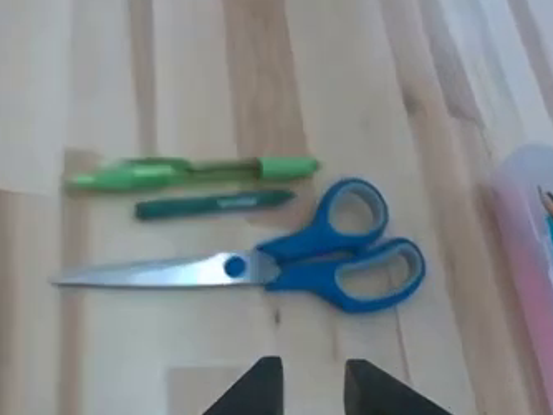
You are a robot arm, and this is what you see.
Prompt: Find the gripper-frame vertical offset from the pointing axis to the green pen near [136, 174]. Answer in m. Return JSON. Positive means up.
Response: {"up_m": 0.016}

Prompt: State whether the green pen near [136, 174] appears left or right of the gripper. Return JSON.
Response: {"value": "left"}

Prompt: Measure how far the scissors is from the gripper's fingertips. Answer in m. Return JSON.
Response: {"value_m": 0.172}

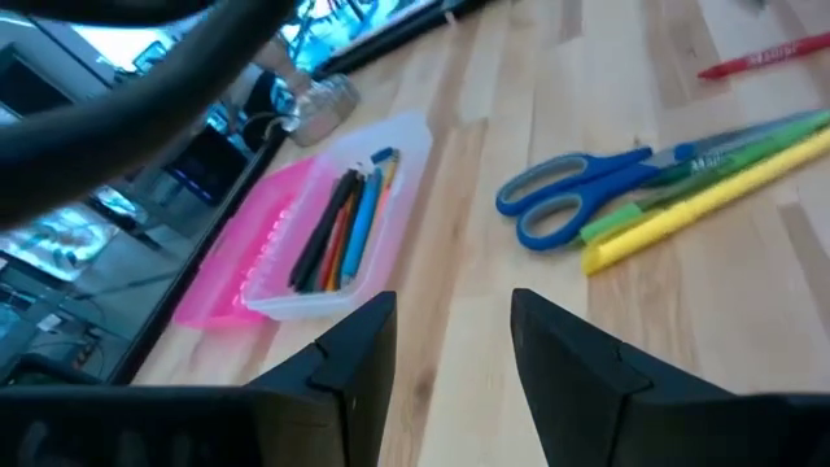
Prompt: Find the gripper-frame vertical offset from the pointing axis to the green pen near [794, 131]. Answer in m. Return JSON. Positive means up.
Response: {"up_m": 0.033}

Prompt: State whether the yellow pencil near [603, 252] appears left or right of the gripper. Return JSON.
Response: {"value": "right"}

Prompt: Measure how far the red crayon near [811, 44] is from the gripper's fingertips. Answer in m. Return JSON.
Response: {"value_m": 0.294}

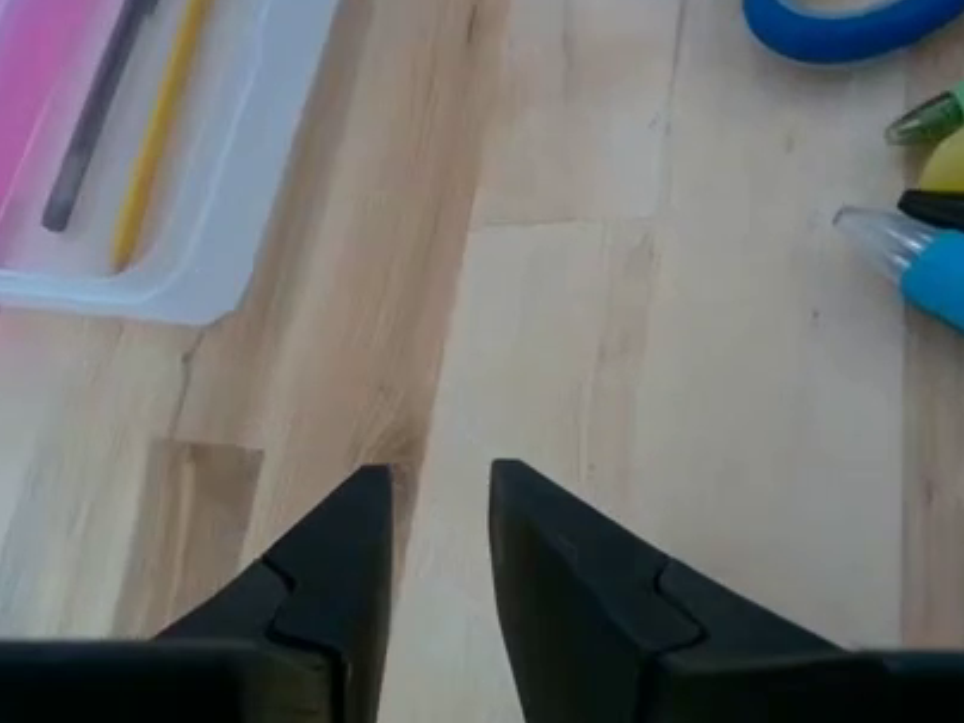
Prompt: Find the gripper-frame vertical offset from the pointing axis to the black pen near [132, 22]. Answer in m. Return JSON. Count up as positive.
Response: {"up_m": 0.077}

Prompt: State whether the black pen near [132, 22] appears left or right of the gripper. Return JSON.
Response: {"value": "left"}

